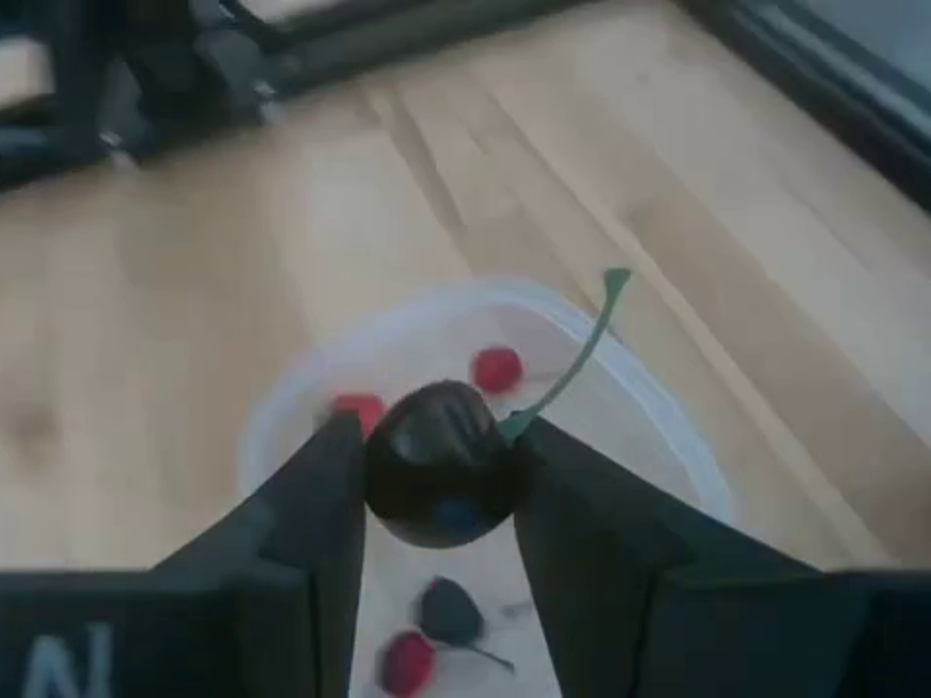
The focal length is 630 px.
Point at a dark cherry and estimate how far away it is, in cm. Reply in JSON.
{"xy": [437, 466], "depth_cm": 9.4}
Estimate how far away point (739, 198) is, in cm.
35.5
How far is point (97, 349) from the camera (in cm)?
34.8
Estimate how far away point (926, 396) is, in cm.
28.4
